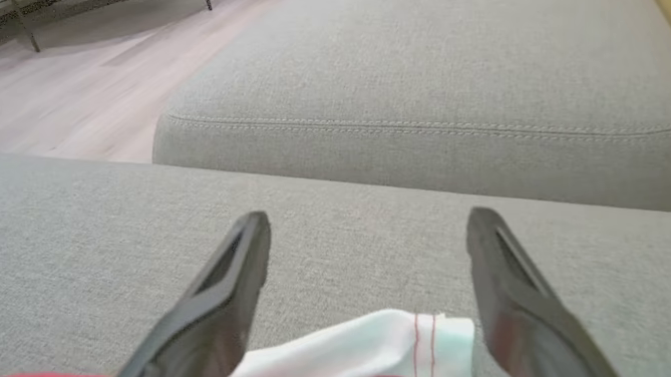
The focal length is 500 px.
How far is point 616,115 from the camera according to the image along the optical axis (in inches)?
15.19

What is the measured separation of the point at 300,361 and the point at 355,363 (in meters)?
0.017

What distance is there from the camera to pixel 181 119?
1.696 ft

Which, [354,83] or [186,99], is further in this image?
[186,99]

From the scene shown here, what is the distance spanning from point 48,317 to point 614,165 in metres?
0.390

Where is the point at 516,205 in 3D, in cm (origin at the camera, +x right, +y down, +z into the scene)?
(10.2, 0.9, 27.4)

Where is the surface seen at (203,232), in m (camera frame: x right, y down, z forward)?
(-0.072, 0.024, 0.274)

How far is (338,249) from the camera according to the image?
24.4 cm

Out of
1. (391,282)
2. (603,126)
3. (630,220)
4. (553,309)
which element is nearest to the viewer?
(553,309)

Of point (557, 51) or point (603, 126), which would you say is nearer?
point (603, 126)

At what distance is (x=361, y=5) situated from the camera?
61.5 centimetres

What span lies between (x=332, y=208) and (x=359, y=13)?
382 mm

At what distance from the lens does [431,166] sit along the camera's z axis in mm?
423

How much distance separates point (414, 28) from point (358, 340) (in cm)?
43.6

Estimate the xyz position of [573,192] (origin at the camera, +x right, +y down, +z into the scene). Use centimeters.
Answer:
(19.3, 0.3, 39.0)

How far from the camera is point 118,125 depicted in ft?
4.365

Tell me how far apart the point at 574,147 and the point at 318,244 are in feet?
0.821

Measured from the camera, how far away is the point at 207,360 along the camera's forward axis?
7.7cm

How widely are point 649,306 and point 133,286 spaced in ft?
0.742

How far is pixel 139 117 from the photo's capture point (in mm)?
1356

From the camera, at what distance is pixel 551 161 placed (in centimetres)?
39.1

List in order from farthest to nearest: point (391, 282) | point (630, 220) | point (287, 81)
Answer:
point (287, 81) → point (630, 220) → point (391, 282)
